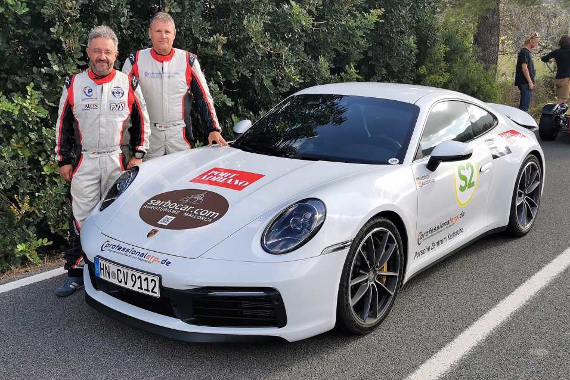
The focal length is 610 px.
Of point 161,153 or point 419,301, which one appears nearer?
point 419,301

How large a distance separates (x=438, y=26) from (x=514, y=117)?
5401 millimetres

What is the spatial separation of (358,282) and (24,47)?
3840 millimetres

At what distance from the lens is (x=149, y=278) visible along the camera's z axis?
3.15 m

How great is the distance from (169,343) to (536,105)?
1369cm

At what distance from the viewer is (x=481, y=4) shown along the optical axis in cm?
1237

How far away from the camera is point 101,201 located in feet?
13.3

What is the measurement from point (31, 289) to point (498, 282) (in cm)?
335

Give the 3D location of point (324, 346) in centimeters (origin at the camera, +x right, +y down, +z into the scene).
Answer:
(22, 89, 344)

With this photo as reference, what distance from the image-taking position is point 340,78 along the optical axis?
8.66m

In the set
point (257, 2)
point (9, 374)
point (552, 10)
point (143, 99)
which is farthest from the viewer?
point (552, 10)

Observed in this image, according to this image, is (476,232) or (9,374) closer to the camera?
(9,374)

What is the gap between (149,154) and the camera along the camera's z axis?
5.21 meters

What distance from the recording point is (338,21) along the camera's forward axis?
815 centimetres

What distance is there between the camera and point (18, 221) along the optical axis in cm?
513

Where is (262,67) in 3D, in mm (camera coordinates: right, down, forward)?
(-271, -1444, 7146)

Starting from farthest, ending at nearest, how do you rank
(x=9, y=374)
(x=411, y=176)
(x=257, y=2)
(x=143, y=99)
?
1. (x=257, y=2)
2. (x=143, y=99)
3. (x=411, y=176)
4. (x=9, y=374)

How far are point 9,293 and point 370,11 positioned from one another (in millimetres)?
6634

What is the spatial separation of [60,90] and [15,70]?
46cm

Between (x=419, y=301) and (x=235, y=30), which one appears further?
(x=235, y=30)

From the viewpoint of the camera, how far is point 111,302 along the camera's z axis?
3.38 m

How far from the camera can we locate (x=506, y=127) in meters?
5.31

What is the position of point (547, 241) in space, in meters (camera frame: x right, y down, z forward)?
(2.27, 0.44, 5.26)
